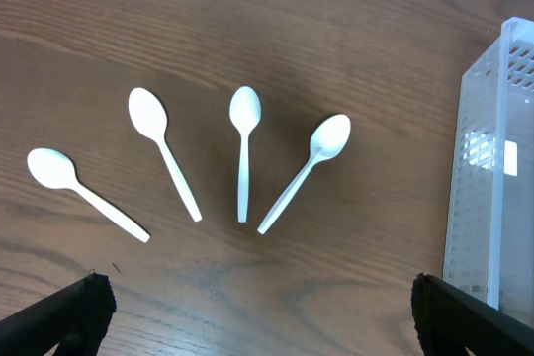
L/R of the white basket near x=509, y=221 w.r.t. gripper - right
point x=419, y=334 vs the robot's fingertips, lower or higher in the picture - lower
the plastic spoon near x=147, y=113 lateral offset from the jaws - 127 mm to the left
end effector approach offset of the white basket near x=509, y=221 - 241 mm
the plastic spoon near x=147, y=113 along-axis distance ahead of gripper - 289 mm
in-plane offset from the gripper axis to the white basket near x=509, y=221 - 292 mm to the right and 135 mm down
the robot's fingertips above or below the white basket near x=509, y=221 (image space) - below
